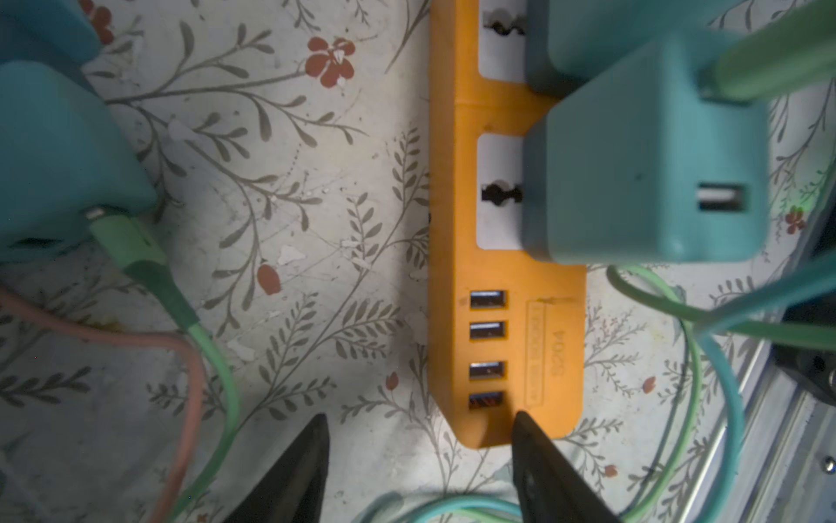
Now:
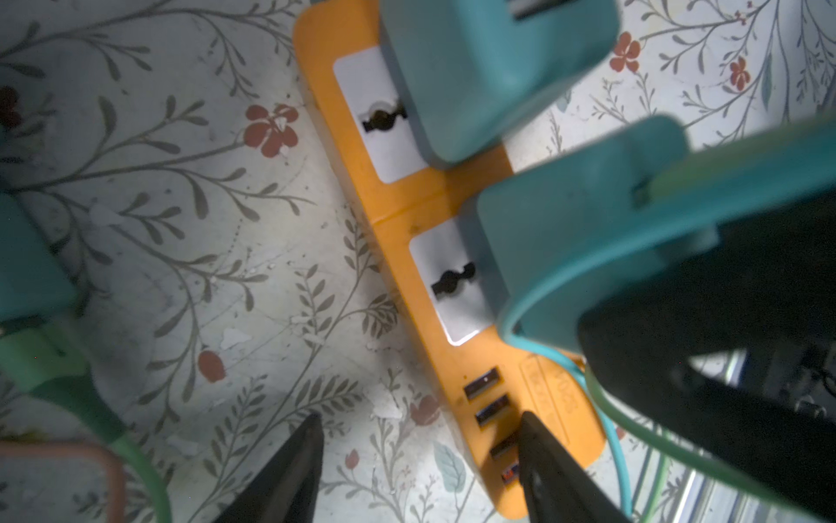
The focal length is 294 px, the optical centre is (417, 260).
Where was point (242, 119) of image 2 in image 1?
[305, 50]
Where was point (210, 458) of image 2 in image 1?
[264, 365]
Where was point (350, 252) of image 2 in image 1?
[398, 184]
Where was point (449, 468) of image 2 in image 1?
hidden
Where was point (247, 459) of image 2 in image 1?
[298, 369]
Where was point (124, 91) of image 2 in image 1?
[202, 17]
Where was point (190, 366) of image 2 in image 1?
[250, 278]
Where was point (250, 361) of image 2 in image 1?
[303, 278]
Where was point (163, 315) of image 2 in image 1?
[228, 228]
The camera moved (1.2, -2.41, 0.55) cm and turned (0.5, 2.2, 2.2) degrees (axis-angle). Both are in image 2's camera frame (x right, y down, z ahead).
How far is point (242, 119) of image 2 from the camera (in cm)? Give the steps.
In image 1: (305, 50)
Lens distortion: small, but non-square pixels can throw off triangulation
Estimated depth ≈ 10.0 cm
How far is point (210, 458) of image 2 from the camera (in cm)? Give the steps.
In image 1: (264, 365)
Lens distortion: small, but non-square pixels can throw off triangulation
Estimated depth ≈ 10.0 cm
